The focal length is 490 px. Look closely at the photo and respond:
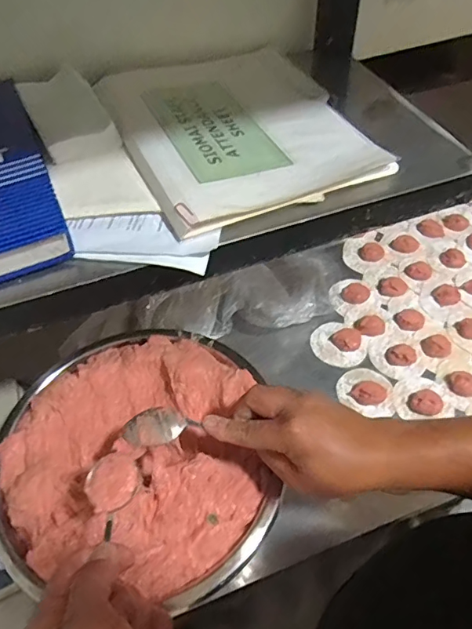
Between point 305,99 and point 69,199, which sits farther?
point 305,99

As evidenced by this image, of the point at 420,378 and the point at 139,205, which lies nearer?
the point at 139,205

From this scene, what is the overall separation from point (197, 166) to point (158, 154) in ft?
0.14

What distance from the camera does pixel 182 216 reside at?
0.41 m

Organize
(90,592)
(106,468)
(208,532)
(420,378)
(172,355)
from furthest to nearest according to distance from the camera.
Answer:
(420,378)
(172,355)
(208,532)
(106,468)
(90,592)

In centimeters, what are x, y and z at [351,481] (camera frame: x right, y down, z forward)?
(9.4, 13.5, 39.3)

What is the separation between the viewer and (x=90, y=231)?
422 mm

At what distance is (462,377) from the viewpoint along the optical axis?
2.082ft

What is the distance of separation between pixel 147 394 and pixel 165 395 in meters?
0.02

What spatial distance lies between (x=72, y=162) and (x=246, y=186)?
18.0 centimetres

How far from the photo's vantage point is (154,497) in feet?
1.43

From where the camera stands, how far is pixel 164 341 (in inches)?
22.03

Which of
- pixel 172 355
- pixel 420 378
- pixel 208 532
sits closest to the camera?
pixel 208 532

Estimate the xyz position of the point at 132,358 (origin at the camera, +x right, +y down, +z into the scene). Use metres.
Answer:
(-0.115, 0.048, 0.540)

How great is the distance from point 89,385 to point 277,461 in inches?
9.03

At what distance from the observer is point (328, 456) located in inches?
15.53

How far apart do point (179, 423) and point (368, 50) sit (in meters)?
0.65

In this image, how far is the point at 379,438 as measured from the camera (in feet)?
1.31

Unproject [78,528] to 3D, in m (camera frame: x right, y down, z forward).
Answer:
(-0.136, 0.185, 0.420)

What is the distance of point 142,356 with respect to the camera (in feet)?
1.77

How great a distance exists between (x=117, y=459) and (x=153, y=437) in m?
0.05

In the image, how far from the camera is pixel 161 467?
44.2cm

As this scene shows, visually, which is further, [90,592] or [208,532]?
[208,532]
